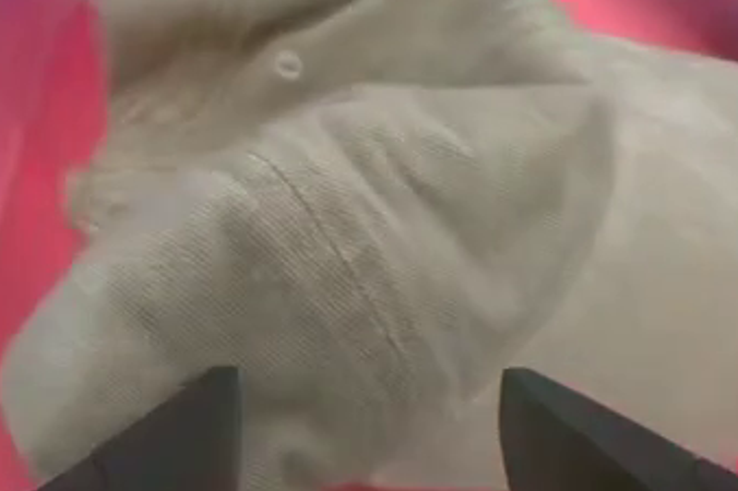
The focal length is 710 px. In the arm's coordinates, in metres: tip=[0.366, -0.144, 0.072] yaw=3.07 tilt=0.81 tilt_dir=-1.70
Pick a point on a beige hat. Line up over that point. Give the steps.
Beige hat: at (448, 208)
Spot straight below the gripper: (367, 416)
Offset right in the picture: about 0.013 m
Offset up in the picture: about 0.032 m
Picture right, in the arm's axes = (cos(yaw), sin(yaw)) = (cos(3.07), sin(3.07)) = (-0.997, 0.072)
Picture up, in the arm's axes = (-sin(yaw), cos(yaw)) = (-0.072, -0.997)
Move = offset right * picture right + offset up * picture up = 0.013 * (-0.997, 0.072) + 0.032 * (-0.072, -0.997) = (-0.015, -0.031) m
Target = tip + move = (0.366, -0.144) + (-0.015, -0.031) = (0.351, -0.175) m
Length of the move = sqrt((-0.015)^2 + (-0.031)^2) = 0.034 m
Lined up before moving (within 0.02 m)? 0.034 >= 0.02, so no
